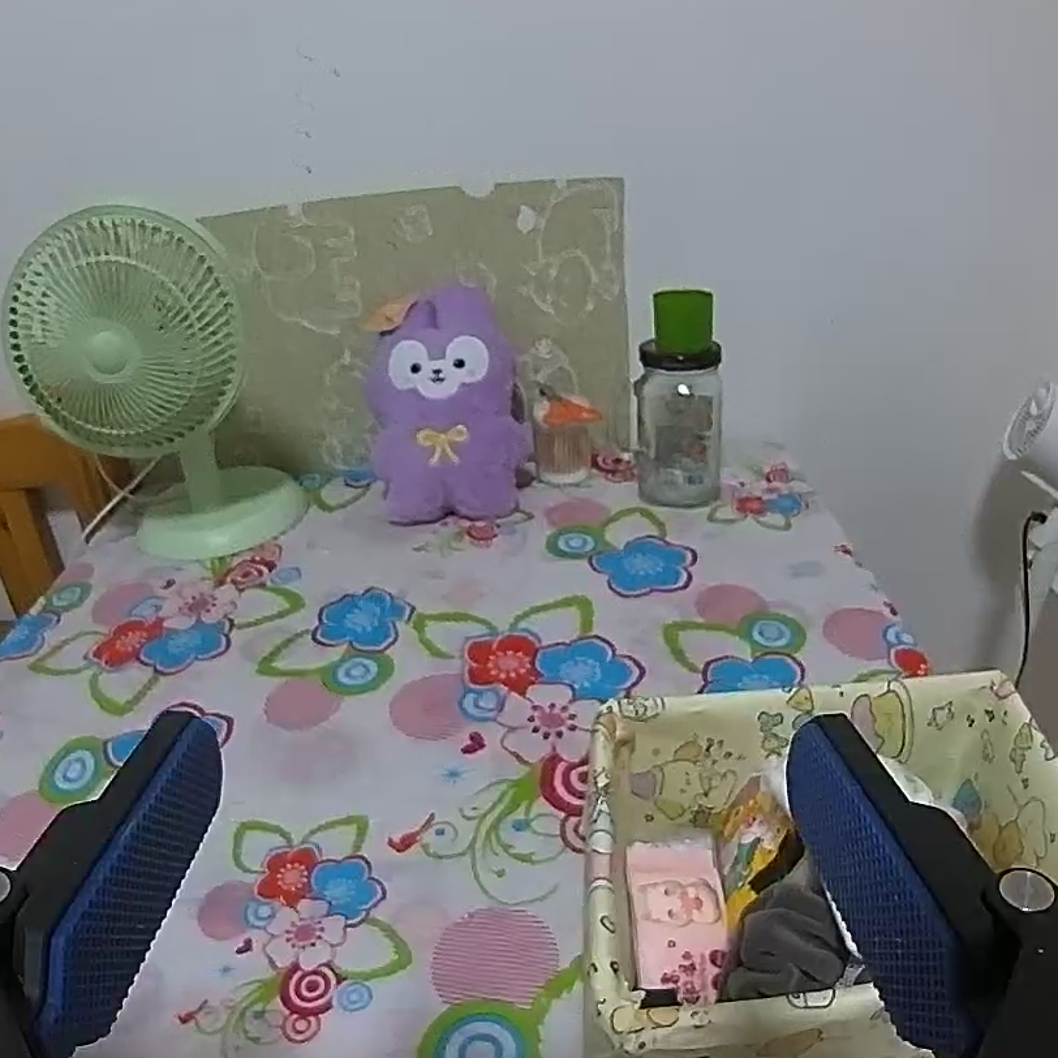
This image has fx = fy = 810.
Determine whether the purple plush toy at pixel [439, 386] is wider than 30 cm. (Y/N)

N

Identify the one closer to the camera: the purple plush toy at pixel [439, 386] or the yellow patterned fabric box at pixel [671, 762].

Looks like the yellow patterned fabric box.

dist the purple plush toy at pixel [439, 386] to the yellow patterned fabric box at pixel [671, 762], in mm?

I get 446 mm.

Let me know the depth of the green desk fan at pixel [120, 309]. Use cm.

Around 55.0 cm.

